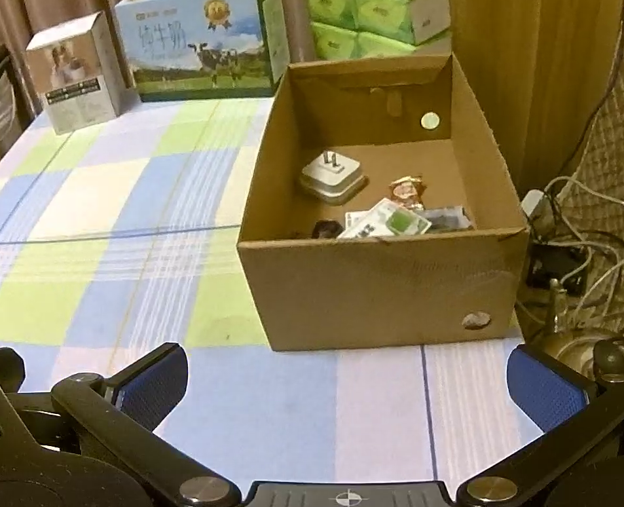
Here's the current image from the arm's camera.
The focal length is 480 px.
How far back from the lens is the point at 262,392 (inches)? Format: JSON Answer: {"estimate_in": 16.0}
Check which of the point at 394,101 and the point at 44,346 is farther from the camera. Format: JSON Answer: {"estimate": "point at 394,101"}
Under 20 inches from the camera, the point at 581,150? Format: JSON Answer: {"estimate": false}
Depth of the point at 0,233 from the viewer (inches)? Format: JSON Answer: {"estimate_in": 25.0}
